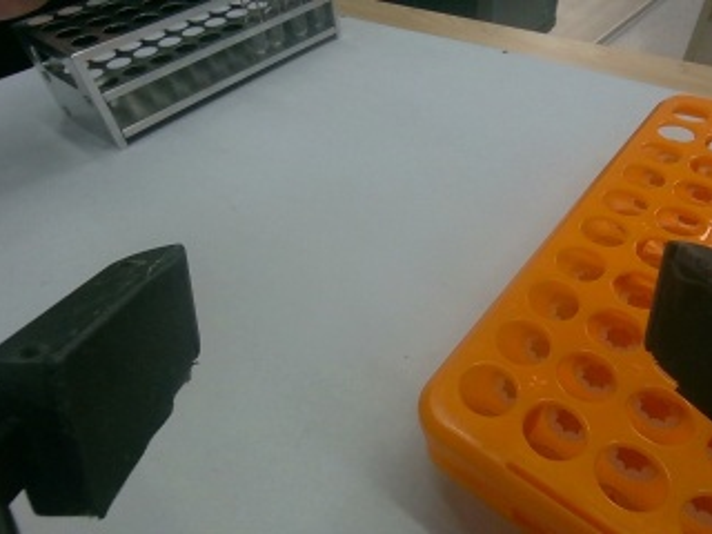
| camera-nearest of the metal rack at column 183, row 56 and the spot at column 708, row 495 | The spot at column 708, row 495. |
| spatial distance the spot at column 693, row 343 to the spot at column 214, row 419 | 0.187 m. |
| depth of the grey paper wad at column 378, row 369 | Not in this picture. |
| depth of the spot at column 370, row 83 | 0.412 m. |
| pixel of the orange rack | column 626, row 334 |
